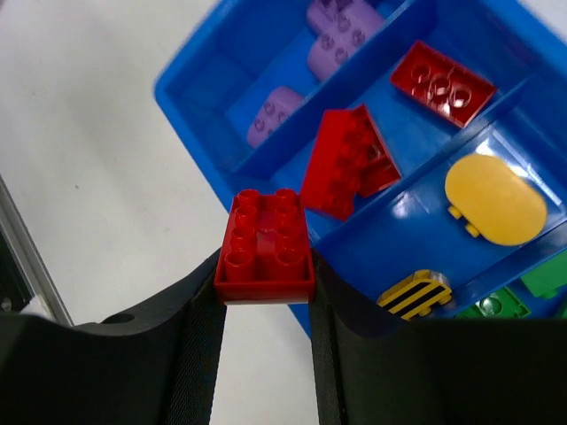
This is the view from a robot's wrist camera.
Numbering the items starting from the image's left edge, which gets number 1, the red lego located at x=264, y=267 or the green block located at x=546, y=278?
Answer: the red lego
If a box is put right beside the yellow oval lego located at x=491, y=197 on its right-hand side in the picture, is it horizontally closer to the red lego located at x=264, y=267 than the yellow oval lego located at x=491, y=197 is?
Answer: no
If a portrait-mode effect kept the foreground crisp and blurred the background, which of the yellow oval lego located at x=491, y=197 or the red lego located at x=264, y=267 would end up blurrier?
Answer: the yellow oval lego
